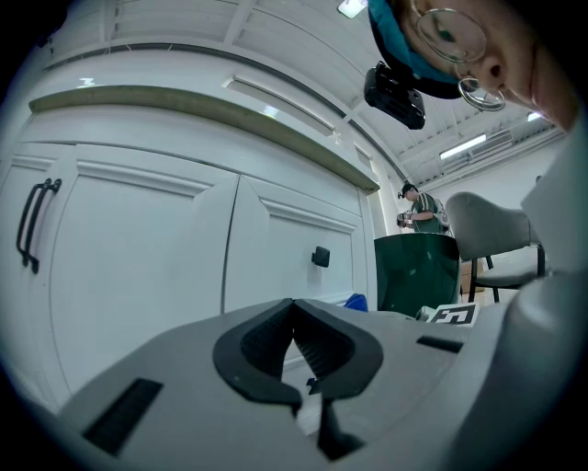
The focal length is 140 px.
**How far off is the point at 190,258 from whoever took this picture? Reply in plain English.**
From the lens, the point at 190,258 is about 5 inches away.

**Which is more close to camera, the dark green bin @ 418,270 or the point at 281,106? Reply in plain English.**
Between the dark green bin @ 418,270 and the point at 281,106, the one closer to the camera is the dark green bin @ 418,270.

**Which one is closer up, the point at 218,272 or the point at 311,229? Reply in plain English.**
Comparing the point at 218,272 and the point at 311,229, the smaller distance from the camera belongs to the point at 218,272.

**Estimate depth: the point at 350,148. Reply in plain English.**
Along the camera's viewing axis, the point at 350,148 is 65 inches out.

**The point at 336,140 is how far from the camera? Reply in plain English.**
The estimated depth of the point at 336,140 from the camera is 18 inches.

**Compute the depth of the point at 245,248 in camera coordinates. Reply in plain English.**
The estimated depth of the point at 245,248 from the camera is 7 inches.

